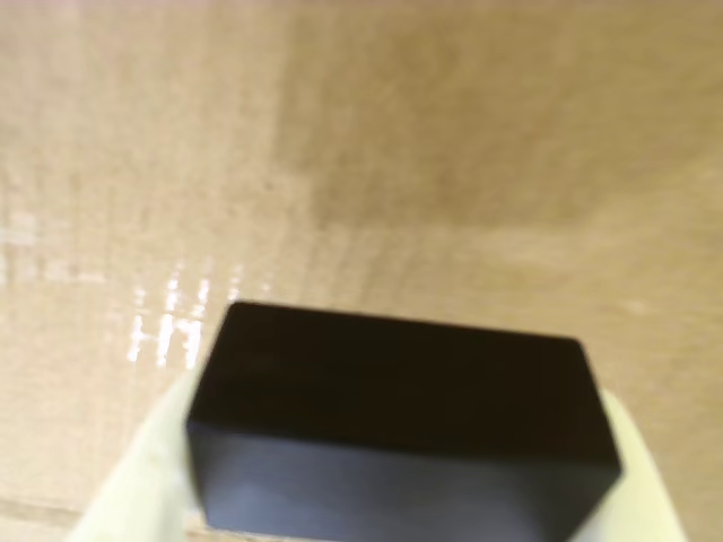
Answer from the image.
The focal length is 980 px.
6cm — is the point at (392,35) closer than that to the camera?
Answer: No
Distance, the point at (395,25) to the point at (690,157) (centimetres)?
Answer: 5.0cm
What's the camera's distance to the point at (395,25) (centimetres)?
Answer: 11.4cm
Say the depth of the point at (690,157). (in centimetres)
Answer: 13.4cm
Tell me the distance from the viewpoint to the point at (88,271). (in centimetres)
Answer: 13.3cm
